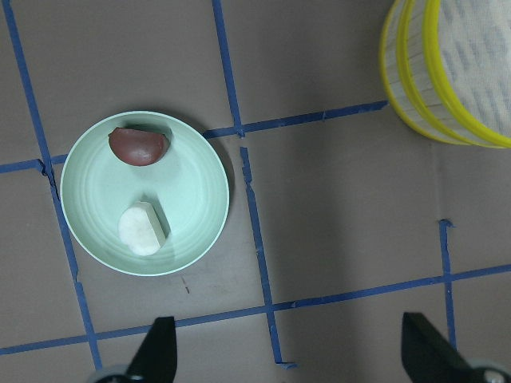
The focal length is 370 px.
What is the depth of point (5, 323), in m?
0.487
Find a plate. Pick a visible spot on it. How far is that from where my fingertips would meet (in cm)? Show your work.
Where the fingertips would meet: pixel (286, 325), depth ≈ 16.0 cm
Plate: pixel (185, 187), depth ≈ 46.1 cm
Ahead = object depth − fingertip depth = 46.1 − 16.0 = 30.1 cm
Right of the fingertips ≈ -10.2 cm
Down from the fingertips ≈ -6.5 cm
Distance = √(ahead² + right² + down²) = √(30.1² + (-10.2)² + (-6.5)²) = 32.4 cm
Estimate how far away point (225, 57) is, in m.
0.442
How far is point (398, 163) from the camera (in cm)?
46.6
